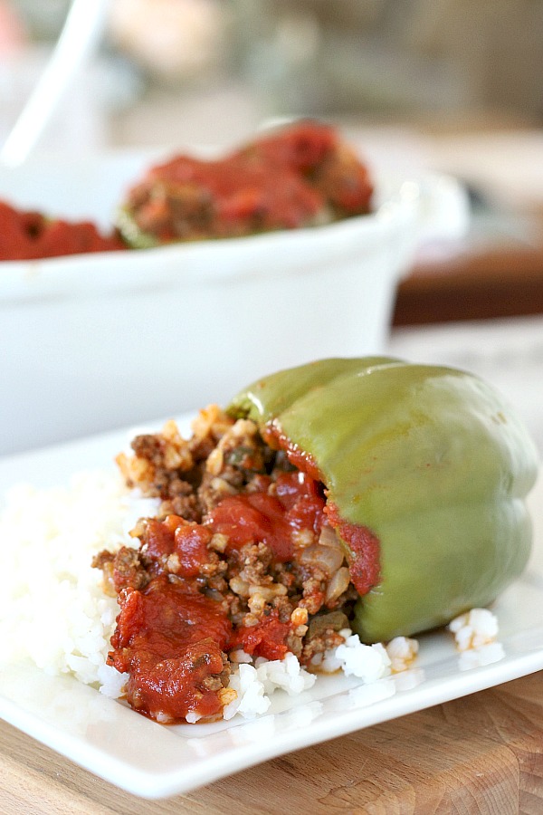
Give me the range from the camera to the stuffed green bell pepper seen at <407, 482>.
47.2 centimeters
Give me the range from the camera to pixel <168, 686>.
43.7 centimeters
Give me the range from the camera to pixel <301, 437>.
47.5 centimeters
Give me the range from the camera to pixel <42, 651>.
44.8 centimeters
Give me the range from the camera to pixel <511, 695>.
46.6 centimeters
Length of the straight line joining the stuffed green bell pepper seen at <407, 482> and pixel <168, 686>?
8.9 centimeters
